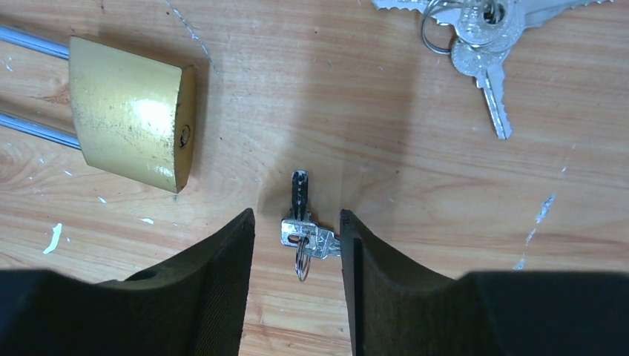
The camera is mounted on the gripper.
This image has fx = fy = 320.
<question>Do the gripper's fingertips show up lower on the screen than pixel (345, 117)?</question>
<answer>yes</answer>
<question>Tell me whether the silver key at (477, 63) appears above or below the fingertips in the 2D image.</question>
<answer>above</answer>
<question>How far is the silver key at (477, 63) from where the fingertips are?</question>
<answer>9.5 centimetres</answer>
